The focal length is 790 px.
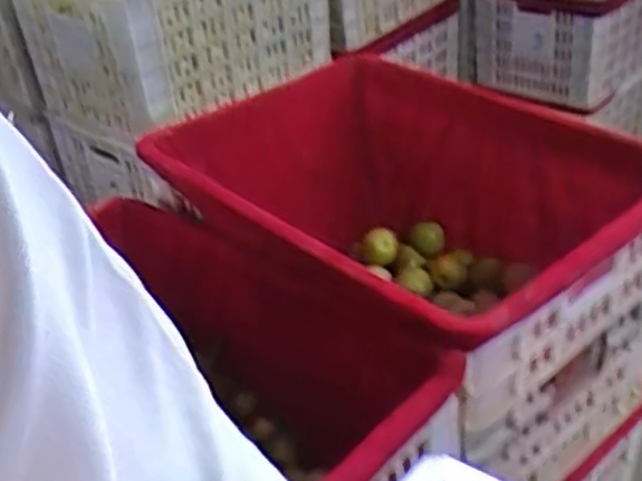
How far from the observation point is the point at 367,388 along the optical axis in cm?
60.5

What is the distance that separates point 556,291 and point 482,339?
87mm

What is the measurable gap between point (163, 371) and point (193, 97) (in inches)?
48.66

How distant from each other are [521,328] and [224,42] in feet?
3.272

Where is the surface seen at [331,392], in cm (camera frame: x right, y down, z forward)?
(0.8, 12.1, 62.3)

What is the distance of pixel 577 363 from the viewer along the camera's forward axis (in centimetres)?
70.0

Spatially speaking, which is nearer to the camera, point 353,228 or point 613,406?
point 613,406

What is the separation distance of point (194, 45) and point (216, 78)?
0.088 m

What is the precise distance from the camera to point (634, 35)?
6.434 feet

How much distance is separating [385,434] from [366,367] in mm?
101

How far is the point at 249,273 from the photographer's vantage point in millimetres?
682

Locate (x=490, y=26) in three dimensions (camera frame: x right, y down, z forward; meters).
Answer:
(0.401, -0.505, 1.870)

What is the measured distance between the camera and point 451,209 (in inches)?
37.72

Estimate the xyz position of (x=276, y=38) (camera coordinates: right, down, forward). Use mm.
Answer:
(-83, -377, 1489)

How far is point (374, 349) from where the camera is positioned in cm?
60.2

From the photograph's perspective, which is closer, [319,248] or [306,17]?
[319,248]

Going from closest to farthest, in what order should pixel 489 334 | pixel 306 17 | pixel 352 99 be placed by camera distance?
1. pixel 489 334
2. pixel 352 99
3. pixel 306 17

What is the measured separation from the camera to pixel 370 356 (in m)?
0.605

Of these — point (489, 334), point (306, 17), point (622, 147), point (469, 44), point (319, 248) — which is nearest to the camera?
point (489, 334)

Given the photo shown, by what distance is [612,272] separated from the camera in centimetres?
66.1

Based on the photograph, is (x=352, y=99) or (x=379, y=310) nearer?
(x=379, y=310)

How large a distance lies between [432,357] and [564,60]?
1.442 metres

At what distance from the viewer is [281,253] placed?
0.660m
